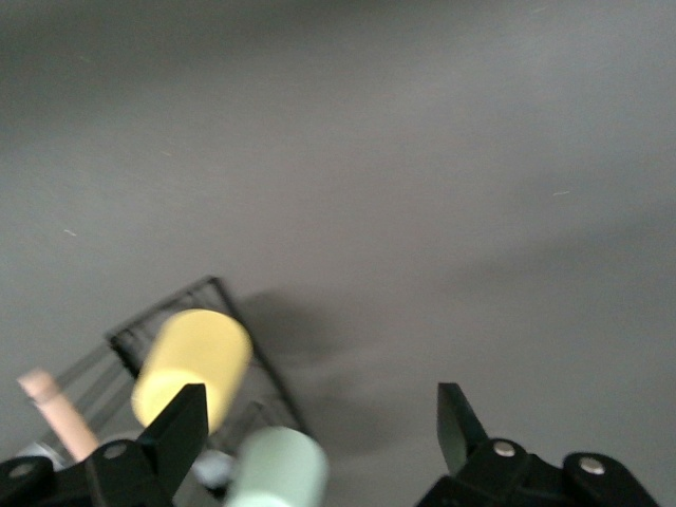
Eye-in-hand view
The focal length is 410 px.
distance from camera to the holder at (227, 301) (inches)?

16.9 inches

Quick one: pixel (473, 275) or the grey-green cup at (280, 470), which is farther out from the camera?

Pixel (473, 275)

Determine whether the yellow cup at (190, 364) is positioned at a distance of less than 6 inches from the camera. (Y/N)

N

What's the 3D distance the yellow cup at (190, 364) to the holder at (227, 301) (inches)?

5.5 inches

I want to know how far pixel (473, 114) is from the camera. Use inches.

15.5 inches

